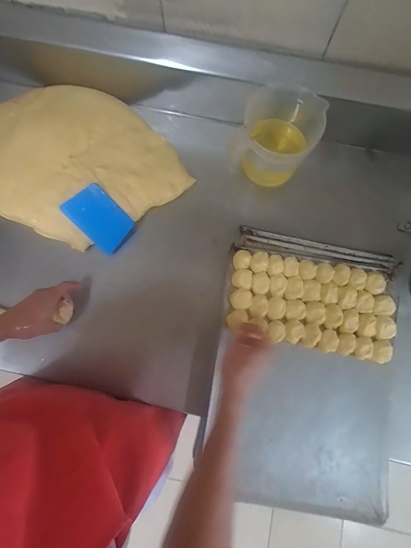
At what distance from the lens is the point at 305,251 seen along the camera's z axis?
1.964 ft

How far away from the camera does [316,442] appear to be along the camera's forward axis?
531mm

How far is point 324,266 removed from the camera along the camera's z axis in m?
0.570

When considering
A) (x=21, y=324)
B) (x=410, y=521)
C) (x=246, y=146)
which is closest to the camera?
(x=21, y=324)

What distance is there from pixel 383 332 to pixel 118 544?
528 mm

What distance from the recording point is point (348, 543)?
1.211 m

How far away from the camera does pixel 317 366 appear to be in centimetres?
54.3

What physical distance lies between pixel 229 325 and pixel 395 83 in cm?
56.4

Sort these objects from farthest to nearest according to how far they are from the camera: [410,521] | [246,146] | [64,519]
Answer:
[410,521]
[246,146]
[64,519]

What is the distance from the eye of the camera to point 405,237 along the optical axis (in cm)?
62.2

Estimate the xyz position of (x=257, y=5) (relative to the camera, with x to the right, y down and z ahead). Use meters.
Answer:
(0.088, -0.455, 0.488)

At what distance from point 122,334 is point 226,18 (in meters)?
0.621

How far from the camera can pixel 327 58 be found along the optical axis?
52.6 centimetres

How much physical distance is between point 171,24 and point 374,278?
608mm

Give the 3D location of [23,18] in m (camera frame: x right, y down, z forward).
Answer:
(-0.358, -0.502, 0.566)

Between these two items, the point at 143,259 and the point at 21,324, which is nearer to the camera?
the point at 21,324

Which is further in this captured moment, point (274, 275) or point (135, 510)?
point (274, 275)

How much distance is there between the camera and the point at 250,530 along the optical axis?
1.206m

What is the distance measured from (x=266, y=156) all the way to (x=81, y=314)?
48.6 cm

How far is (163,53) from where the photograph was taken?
1.897ft

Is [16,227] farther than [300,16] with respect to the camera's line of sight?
Yes

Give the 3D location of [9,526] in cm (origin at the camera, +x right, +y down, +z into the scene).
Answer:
(-13.0, 16.7, 19.0)

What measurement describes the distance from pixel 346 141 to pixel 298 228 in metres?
0.200
